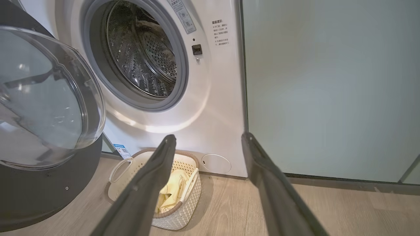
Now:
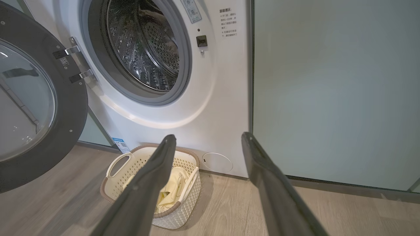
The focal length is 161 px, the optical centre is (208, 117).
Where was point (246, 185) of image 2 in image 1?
[245, 184]
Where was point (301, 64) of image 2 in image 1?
[289, 68]
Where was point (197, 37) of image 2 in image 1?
[193, 46]
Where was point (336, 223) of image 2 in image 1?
[332, 217]
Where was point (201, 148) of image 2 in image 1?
[200, 150]
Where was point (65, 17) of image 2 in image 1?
[67, 30]
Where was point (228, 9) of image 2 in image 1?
[220, 21]
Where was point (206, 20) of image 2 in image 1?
[200, 31]
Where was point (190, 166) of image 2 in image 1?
[190, 168]
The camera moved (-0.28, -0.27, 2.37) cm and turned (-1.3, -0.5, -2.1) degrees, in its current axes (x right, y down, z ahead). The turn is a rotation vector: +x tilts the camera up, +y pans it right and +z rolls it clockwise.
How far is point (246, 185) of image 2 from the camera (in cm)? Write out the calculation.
In image 1: (245, 184)
Lens distortion: small
Corrected for the turn = (245, 184) rotated by (1.3, 0.5, 2.1) degrees = (244, 181)
Parallax in y = 181 - 185 = -4 px, too small to triangulate
Depth by eye ≈ 57.7 cm
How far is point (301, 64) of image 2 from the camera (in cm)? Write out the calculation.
In image 1: (289, 68)
Lens distortion: small
Corrected for the turn = (289, 68) rotated by (1.3, 0.5, 2.1) degrees = (293, 67)
Parallax in x = 293 - 301 = -8 px, too small to triangulate
Depth by eye ≈ 29.8 cm
